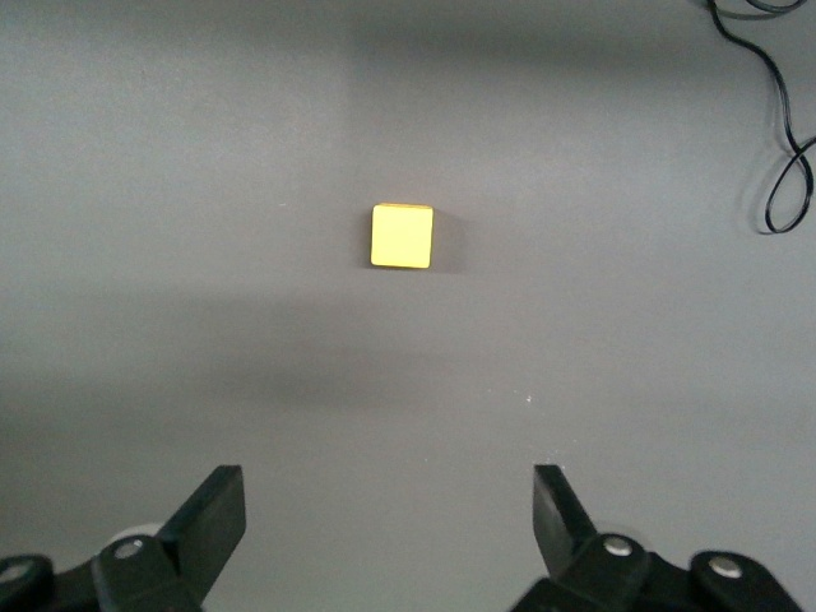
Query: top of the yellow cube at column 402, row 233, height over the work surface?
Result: Its top is 4.7 cm up.
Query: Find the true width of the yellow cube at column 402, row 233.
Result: I'd estimate 5.2 cm.
